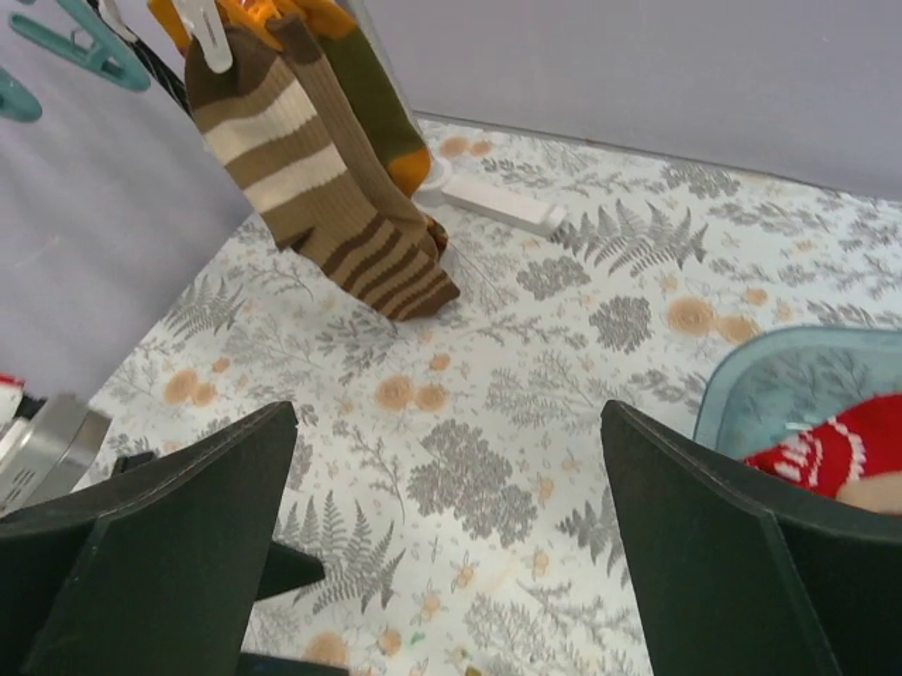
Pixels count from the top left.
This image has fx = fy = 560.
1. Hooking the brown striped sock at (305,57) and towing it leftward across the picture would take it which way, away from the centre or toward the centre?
away from the centre
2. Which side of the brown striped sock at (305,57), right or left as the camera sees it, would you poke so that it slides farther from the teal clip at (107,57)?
left
